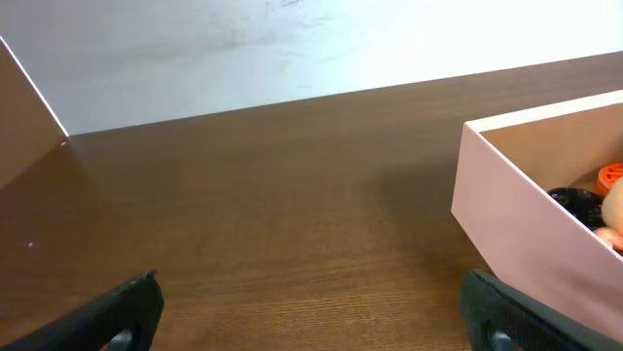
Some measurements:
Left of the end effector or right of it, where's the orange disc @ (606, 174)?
right
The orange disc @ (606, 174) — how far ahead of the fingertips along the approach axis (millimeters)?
198
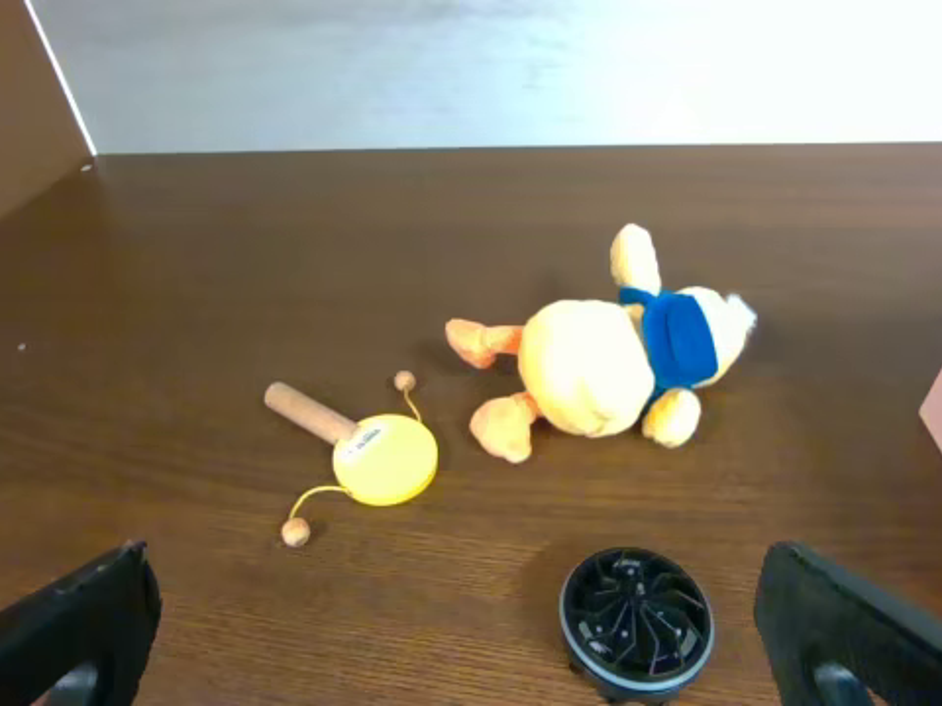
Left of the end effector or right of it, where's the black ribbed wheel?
right
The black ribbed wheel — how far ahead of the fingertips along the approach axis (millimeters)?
86
